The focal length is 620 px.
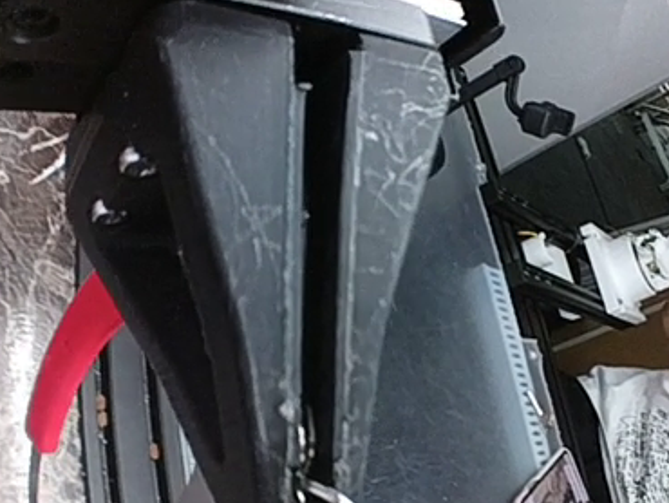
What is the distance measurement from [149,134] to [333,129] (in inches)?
1.07

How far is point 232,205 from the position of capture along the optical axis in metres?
0.082

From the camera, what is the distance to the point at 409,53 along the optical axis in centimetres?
9.7

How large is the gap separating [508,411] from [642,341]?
29.14 inches

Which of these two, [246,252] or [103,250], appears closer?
[246,252]

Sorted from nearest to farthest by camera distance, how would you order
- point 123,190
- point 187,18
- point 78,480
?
point 187,18 < point 123,190 < point 78,480

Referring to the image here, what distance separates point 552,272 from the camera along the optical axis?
82.2cm

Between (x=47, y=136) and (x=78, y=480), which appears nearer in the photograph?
(x=78, y=480)

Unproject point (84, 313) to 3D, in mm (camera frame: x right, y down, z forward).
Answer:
(-64, 15, 150)

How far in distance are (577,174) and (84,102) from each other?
4.142 metres

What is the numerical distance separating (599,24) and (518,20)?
6.98 inches

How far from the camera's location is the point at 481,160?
804 mm

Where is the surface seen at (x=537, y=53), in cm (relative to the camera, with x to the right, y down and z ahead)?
(37.6, -38.1, 109.5)

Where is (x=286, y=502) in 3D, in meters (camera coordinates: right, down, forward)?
(-0.008, 0.038, 0.089)

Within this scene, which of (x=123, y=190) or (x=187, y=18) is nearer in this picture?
(x=187, y=18)

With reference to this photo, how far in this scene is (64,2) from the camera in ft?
0.239

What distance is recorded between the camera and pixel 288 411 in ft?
0.286

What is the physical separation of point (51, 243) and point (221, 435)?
270 mm

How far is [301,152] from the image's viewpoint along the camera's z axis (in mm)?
87

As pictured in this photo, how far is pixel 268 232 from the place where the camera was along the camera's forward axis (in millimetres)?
84

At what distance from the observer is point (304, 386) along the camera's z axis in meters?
0.094

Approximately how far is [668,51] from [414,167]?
4.344 ft

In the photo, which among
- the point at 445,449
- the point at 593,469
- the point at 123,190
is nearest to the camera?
the point at 123,190
